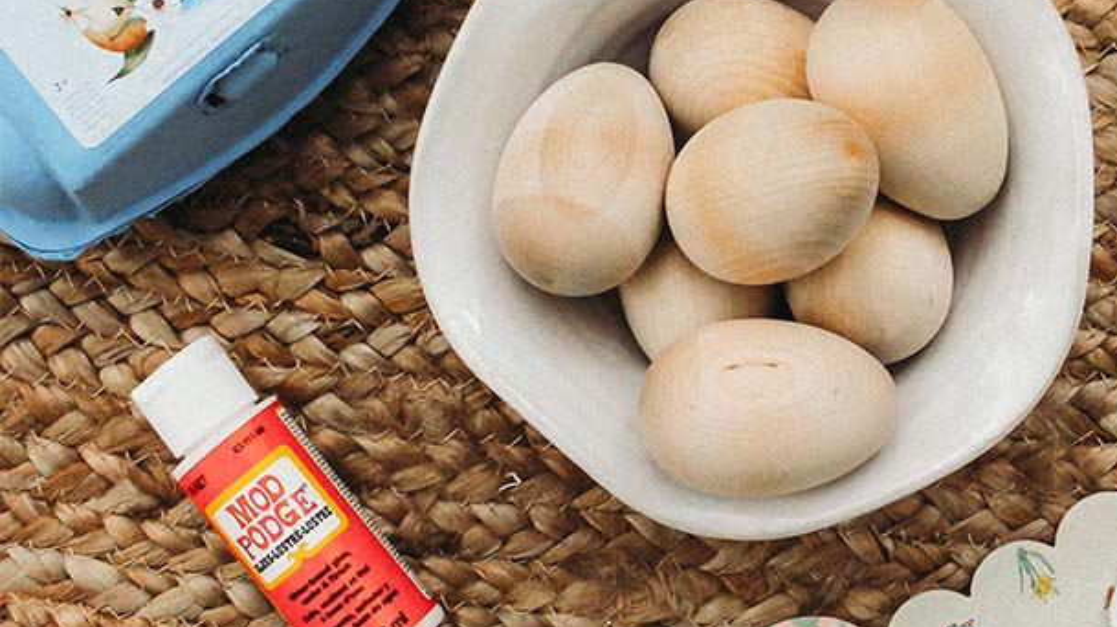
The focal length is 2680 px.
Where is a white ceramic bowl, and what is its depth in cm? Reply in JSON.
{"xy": [620, 13], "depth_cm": 69.3}
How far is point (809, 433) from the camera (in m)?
0.652
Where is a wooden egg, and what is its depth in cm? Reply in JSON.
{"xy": [765, 407], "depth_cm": 65.1}
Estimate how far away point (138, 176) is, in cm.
73.5
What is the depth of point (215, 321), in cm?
76.8
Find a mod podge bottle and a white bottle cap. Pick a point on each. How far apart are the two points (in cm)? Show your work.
Mod podge bottle: pixel (287, 517), depth ≈ 73.8 cm
White bottle cap: pixel (193, 395), depth ≈ 73.9 cm
Difference in the image plane ≈ 4.3 cm
Depth difference = 73.9 − 73.8 = 0.1 cm
Distance = √(difference in the image plane² + depth difference²) = √(4.3² + 0.1²) = 4.3 cm
